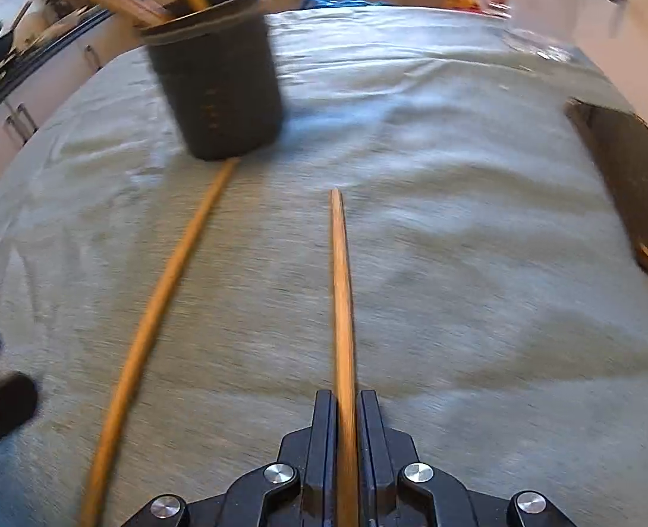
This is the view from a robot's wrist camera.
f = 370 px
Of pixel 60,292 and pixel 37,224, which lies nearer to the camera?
Pixel 60,292
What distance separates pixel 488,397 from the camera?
Around 11.9cm
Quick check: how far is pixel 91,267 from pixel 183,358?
Around 9.9cm
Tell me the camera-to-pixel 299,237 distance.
Around 17.7cm
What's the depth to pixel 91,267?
Around 18.9cm
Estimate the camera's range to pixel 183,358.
Around 14.7cm
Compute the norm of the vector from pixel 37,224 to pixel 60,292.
Around 10.3cm
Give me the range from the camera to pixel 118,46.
Around 113.5cm
